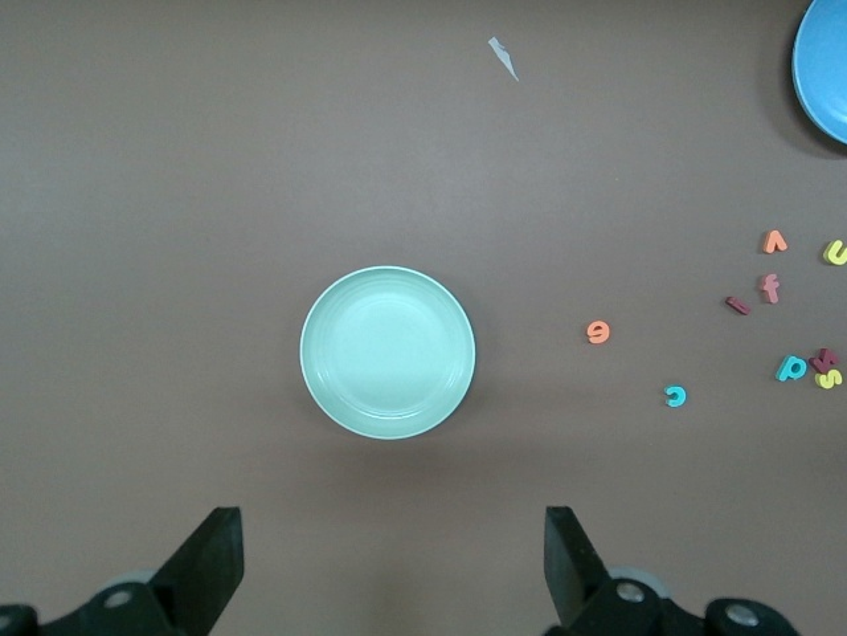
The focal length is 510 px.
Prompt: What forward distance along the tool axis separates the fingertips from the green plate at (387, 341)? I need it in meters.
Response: Roughly 0.431 meters.

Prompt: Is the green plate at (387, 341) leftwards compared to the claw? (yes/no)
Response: Yes.

